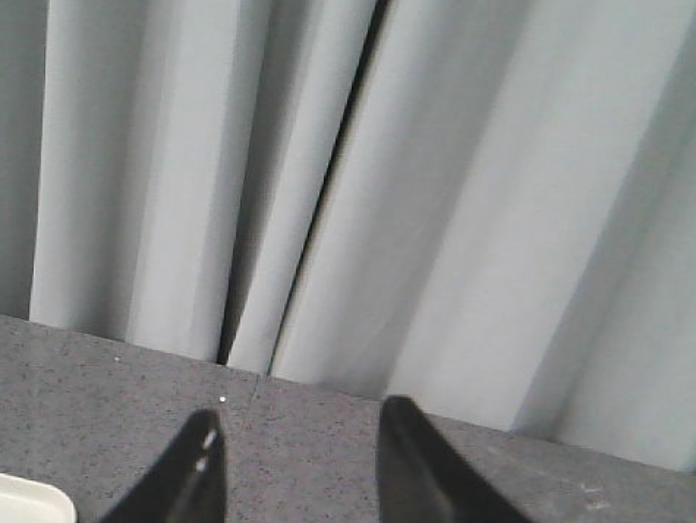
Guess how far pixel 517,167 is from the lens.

Pixel 517,167 sits about 61.8 centimeters away.

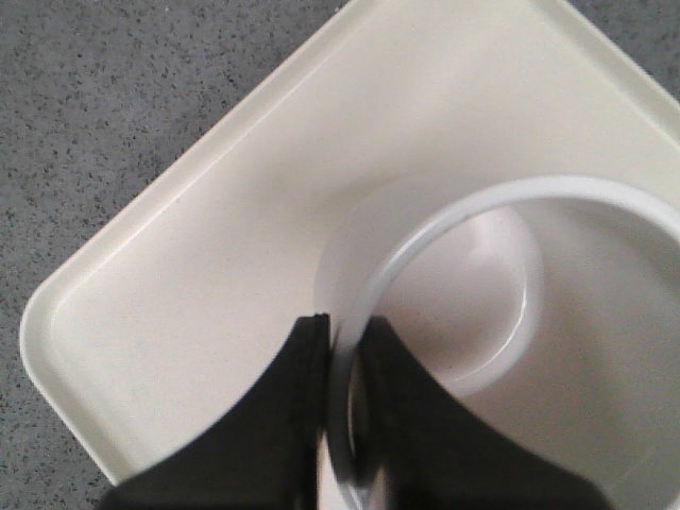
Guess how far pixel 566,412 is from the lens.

Pixel 566,412 sits about 16.7 centimeters away.

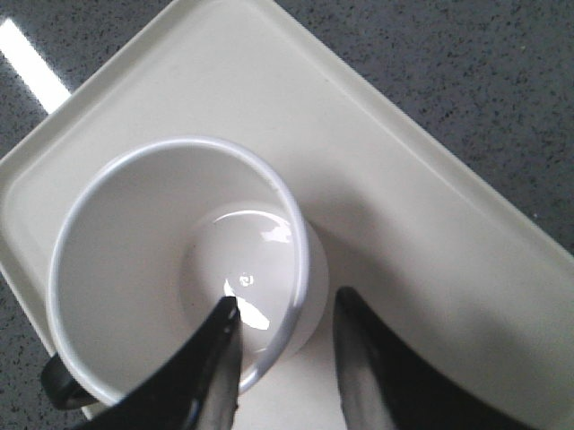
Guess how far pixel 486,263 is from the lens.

Pixel 486,263 sits about 20.7 centimeters away.

